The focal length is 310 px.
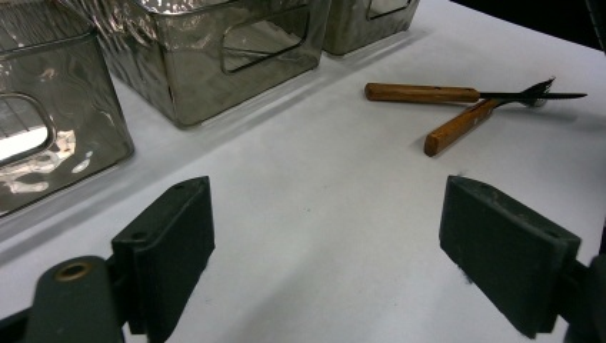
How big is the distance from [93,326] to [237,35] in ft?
0.623

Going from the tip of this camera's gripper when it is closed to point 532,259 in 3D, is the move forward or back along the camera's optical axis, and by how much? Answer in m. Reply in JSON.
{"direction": "back", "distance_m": 0.047}

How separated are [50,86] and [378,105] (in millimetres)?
217

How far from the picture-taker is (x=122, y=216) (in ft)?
0.530

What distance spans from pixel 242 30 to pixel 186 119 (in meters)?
0.068

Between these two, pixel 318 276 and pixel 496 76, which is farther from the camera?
pixel 496 76

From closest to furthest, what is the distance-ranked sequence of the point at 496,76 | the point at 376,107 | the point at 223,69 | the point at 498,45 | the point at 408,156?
the point at 223,69 < the point at 408,156 < the point at 376,107 < the point at 496,76 < the point at 498,45

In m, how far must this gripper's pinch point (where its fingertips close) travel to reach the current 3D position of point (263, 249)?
0.063

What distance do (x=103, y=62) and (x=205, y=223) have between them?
11.2cm

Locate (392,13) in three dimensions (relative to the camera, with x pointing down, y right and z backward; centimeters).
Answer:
(-16.9, 9.5, -32.9)

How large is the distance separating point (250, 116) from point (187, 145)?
0.052 m

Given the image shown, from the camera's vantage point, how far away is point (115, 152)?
0.177 metres

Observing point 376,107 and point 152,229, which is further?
point 376,107

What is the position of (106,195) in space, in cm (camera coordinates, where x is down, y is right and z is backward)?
(1.3, -10.8, -16.9)

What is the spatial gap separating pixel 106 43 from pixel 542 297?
0.896ft

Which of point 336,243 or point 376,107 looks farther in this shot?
point 376,107

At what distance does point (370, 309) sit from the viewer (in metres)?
0.145

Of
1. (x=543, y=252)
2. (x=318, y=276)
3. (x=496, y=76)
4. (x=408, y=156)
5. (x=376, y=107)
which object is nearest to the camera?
(x=543, y=252)

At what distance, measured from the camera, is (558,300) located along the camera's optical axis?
65mm

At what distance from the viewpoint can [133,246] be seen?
2.39 inches

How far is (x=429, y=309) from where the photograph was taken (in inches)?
5.83

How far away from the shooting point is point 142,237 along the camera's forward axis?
0.063 m

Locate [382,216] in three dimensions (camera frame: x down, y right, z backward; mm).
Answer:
(26, 47, -183)

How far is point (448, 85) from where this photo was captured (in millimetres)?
302

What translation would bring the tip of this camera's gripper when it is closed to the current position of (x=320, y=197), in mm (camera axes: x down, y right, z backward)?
(8, 1, -74)

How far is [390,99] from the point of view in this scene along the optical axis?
26.4cm

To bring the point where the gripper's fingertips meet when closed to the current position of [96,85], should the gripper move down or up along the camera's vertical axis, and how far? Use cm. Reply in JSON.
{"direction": "up", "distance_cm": 4.9}
